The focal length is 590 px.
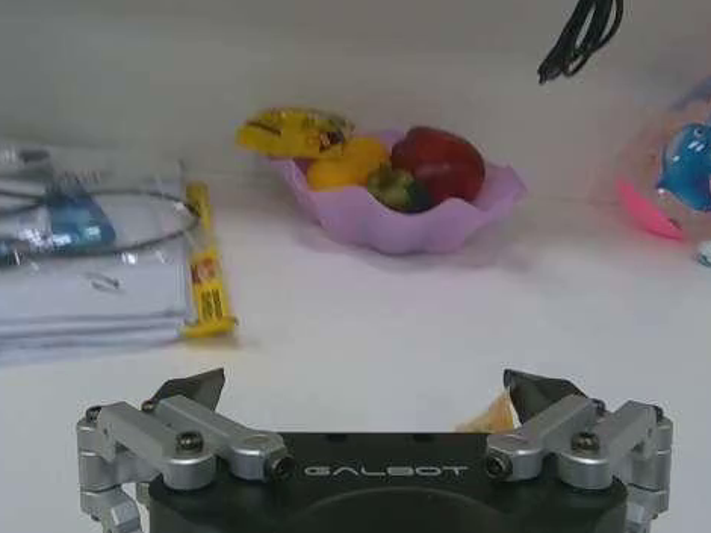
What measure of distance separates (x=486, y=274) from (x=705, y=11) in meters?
0.37

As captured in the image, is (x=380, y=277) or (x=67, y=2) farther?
(x=67, y=2)

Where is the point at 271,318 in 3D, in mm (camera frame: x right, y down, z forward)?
(-51, 32, 361)

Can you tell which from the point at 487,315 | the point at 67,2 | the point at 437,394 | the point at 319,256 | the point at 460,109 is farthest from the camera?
the point at 460,109

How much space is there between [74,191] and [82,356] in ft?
0.56

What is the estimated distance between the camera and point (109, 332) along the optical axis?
0.32 m

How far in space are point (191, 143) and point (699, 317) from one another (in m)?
0.47

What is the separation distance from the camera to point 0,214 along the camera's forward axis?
1.203 ft

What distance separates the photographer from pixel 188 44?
0.54 m

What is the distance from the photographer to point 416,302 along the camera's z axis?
0.41 meters

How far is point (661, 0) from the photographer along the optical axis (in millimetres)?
566

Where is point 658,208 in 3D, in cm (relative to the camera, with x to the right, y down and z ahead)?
(28.6, -5.5, 56.3)

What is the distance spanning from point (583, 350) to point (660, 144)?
0.29m

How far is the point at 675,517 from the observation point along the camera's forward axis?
263 millimetres

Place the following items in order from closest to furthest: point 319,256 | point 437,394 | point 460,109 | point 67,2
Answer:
point 437,394
point 319,256
point 67,2
point 460,109

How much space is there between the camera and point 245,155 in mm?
589

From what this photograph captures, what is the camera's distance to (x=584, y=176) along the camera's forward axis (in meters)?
0.64

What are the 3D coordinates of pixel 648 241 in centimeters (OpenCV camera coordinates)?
(27.9, -2.4, 57.1)

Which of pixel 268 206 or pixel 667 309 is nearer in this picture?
pixel 667 309

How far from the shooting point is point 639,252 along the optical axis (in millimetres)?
543

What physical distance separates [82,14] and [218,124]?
154 millimetres

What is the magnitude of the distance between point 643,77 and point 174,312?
0.52m

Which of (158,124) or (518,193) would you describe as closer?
(518,193)
